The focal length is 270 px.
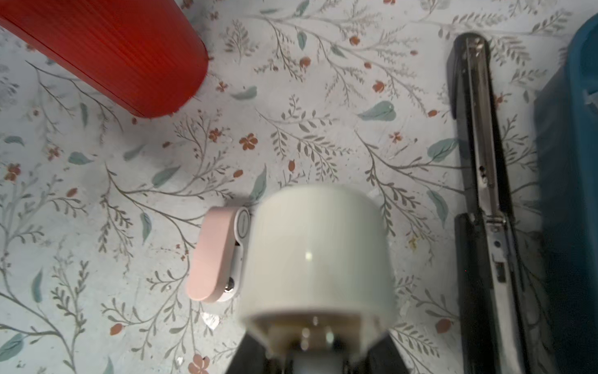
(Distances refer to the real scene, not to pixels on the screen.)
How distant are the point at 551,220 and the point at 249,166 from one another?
0.226 m

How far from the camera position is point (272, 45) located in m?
0.277

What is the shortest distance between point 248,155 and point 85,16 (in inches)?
5.58

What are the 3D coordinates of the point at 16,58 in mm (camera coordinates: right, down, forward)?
(-350, -152, 356)

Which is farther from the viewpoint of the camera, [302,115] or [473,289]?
[302,115]

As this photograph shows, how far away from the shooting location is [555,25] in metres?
0.217

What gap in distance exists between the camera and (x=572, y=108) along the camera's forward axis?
14.0cm

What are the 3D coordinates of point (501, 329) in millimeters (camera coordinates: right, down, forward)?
(121, 79, 161)

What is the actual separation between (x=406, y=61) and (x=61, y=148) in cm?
35.8

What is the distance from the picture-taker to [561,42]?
0.697 feet

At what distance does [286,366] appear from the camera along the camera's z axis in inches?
2.76

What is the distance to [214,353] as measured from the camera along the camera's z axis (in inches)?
8.59

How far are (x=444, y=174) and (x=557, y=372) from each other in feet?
0.430

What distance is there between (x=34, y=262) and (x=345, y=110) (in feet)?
1.016

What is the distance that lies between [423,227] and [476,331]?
0.220ft

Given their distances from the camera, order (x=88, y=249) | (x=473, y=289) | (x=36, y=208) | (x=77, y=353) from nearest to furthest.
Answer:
1. (x=473, y=289)
2. (x=77, y=353)
3. (x=88, y=249)
4. (x=36, y=208)

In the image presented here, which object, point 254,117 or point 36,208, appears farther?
point 36,208

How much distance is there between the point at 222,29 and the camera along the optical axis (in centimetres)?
29.7

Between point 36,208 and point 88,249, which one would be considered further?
point 36,208

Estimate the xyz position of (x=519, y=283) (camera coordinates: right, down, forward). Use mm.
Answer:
(134, 54, 161)

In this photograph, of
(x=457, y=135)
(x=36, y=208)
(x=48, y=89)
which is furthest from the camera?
(x=48, y=89)

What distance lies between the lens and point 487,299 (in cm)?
16.8

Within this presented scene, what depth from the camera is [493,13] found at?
0.232 meters
